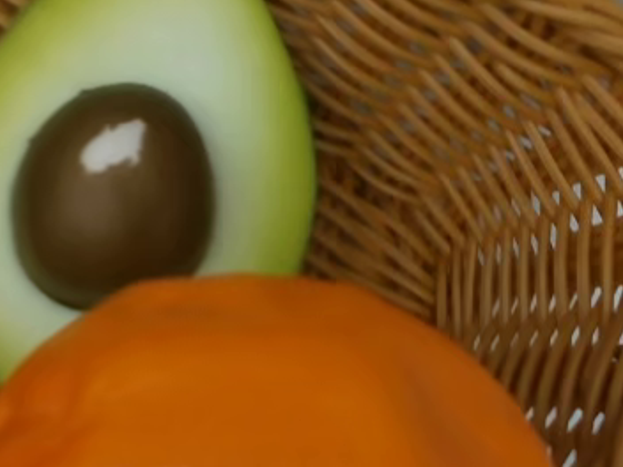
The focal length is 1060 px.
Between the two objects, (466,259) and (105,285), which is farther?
(466,259)

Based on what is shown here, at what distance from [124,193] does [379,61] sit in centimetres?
7.0

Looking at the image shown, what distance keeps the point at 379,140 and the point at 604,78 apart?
0.159 ft

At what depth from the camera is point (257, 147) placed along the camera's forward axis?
18.6 cm

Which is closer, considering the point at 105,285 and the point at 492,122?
the point at 105,285

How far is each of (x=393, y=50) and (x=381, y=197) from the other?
0.141ft

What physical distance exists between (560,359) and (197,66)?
9.2 cm

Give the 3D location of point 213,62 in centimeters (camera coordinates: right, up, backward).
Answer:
(-1.7, 3.0, -18.5)

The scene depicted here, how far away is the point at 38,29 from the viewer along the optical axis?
0.610 feet

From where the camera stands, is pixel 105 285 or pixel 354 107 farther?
pixel 354 107

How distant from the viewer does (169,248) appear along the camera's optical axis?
0.175 m

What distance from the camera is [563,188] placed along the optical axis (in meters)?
0.220

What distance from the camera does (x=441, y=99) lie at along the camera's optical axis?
0.726ft

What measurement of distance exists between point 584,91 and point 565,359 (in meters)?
0.052

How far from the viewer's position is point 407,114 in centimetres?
22.6

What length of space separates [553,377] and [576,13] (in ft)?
0.225

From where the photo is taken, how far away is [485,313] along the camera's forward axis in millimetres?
233

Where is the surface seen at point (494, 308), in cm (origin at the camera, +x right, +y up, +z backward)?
(3.9, -1.6, -23.3)

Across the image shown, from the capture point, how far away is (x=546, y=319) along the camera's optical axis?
0.221m

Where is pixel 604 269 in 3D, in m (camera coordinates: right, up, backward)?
(0.056, -0.007, -0.211)

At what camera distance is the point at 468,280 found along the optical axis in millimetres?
237
